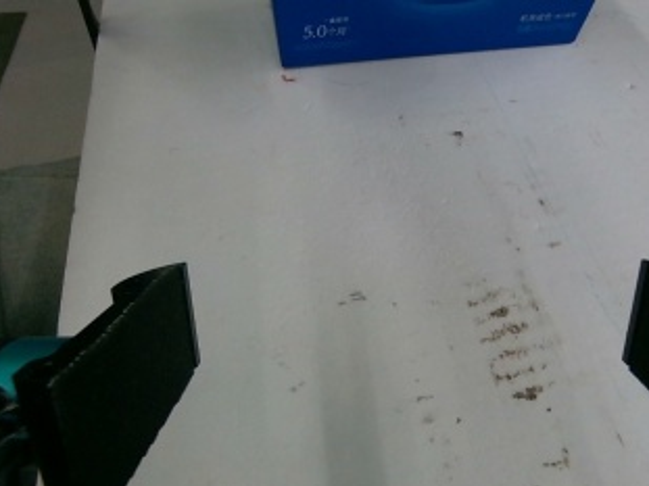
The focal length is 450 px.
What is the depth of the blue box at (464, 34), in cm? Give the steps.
Real span: about 24.3 cm
Edge pixels: (276, 34), (577, 34)
Apparent span = 577 - 276 = 301 px
Distance = focal length * real span / apparent span = 450 * 24.3 / 301 = 36.3 cm
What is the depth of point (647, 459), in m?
0.219
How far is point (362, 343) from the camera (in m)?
0.245
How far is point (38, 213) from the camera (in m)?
0.372
